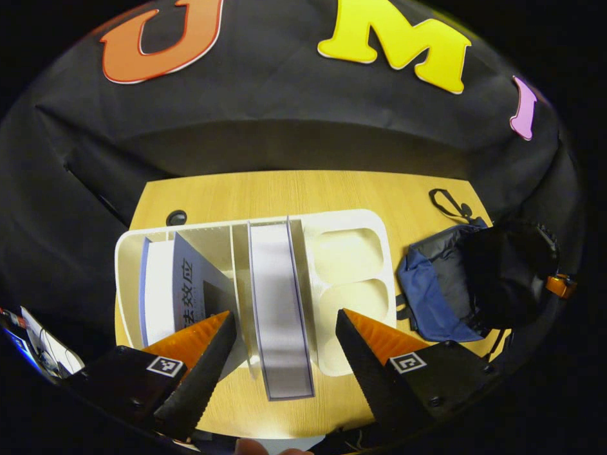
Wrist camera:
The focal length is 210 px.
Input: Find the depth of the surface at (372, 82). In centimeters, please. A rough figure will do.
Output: about 26cm
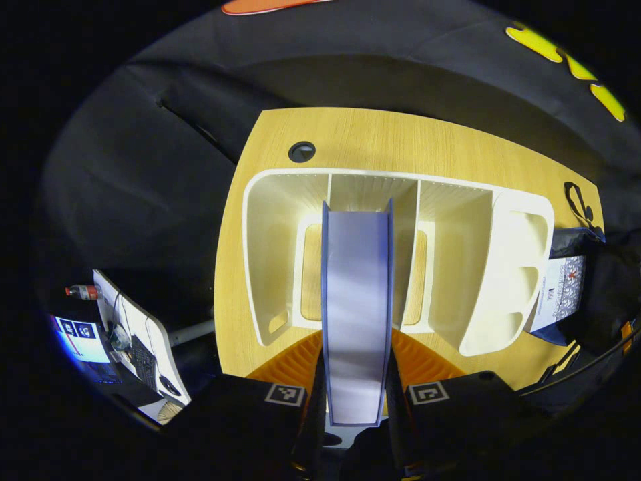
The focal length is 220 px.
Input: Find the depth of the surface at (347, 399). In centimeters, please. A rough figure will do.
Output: about 10cm
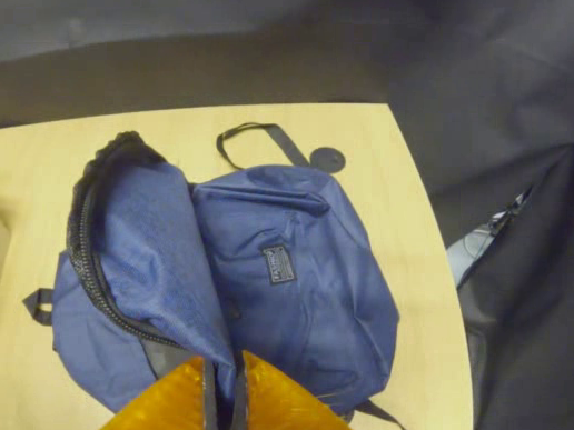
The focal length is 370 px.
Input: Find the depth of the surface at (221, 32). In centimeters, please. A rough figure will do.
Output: about 49cm
